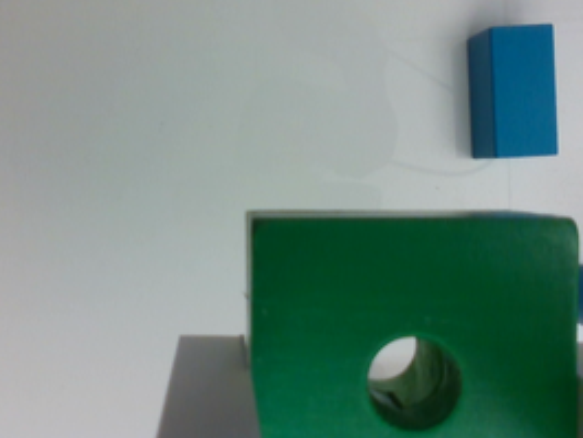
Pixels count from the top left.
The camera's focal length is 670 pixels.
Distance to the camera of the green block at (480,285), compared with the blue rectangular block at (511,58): closer.
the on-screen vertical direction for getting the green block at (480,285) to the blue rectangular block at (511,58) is up
